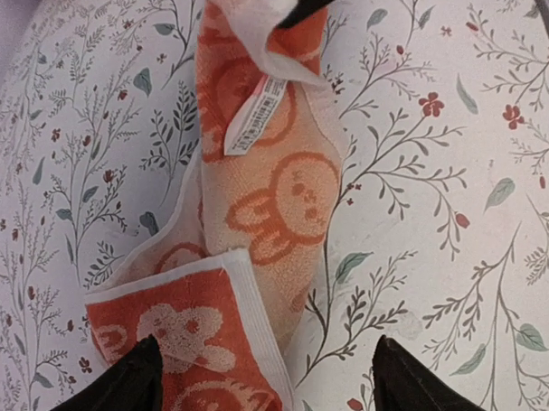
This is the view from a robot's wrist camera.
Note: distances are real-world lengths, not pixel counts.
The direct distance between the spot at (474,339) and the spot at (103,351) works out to 23.8 centimeters.
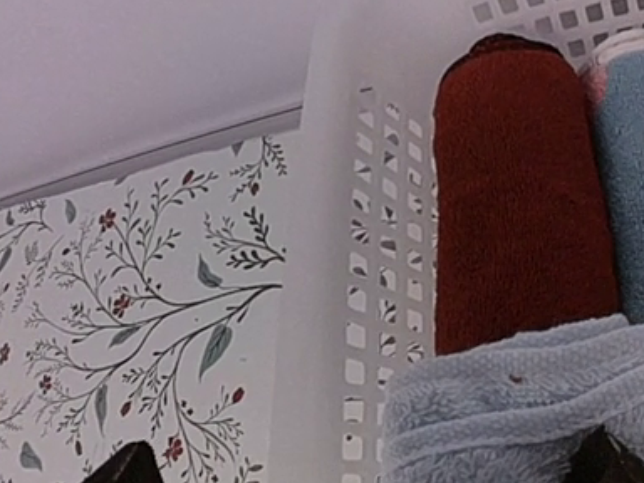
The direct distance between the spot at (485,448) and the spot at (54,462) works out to 33.3 centimeters.
